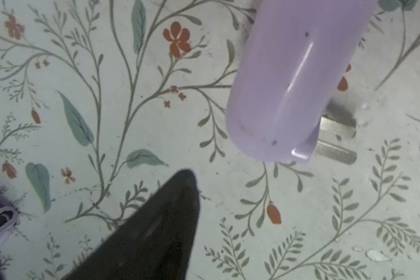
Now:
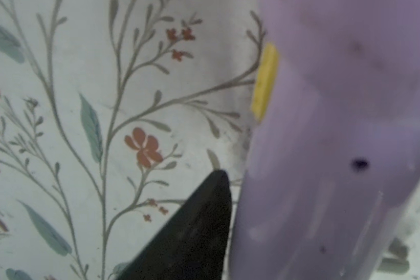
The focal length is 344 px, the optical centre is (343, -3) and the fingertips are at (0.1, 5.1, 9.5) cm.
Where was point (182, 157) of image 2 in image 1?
[206, 47]
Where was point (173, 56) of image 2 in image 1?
out of view
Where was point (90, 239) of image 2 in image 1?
[113, 127]
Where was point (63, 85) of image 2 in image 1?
out of view
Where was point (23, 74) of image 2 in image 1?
out of view
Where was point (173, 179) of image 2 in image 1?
[195, 67]
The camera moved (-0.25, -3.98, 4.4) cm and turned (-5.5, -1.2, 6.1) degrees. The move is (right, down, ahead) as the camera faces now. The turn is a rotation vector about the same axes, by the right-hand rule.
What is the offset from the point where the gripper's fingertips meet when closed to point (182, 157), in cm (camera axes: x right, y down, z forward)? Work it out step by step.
In image 1: (206, 47)
Lens distortion: small
Corrected for the turn = (206, 47) rotated by (5.5, 1.2, -6.1) degrees = (220, 27)
Parallax in y = 27 - 157 = -130 px
Pixels from centre = 27 - (-3) = 30 px
Depth = (focal length * move down - pixels from centre * move ahead) / parallax = (344 * (-3.98) - 30 * 4.4) / (-130) = (-1369.12 - 132) / (-130) = -1501.12 / (-130) = 11.5 cm
Right of the camera: about -5.4 cm
Down from the camera: about 5.0 cm
Offset = (right, down, depth) - fingertips = (-5.4, 5.0, 11.5) - (0.1, 5.1, 9.5) = (-5.5, -0.1, 2.0) cm
Between the fingers? no
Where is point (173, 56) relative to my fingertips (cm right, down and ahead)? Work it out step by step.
In image 1: out of view, so can't triangulate
Estimated depth: about 10.6 cm
Right of the camera = (x - centre x) * depth / focal length = (173 - 343) * 10.6 / 344 = -5.2 cm
Down from the camera = (y - centre y) * depth / focal length = (56 - (-3)) * 10.6 / 344 = 1.8 cm
Offset = (right, down, depth) - fingertips = (-5.2, 1.8, 10.6) - (0.1, 5.1, 9.5) = (-5.3, -3.3, 1.1) cm
Between the fingers? no
